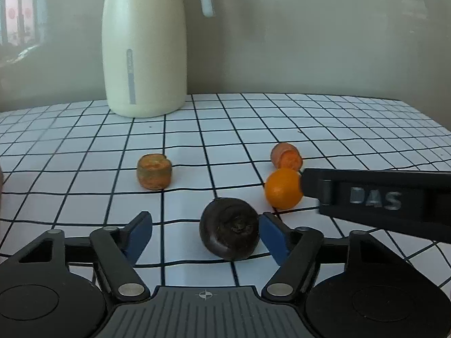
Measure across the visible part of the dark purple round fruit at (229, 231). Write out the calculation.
Real size ≈ 4.2 cm
Edge pixels: (229, 197), (229, 261)
Apparent size = 261 - 197 = 64 px
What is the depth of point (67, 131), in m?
0.33
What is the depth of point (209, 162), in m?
0.27
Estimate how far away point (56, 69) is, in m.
0.43
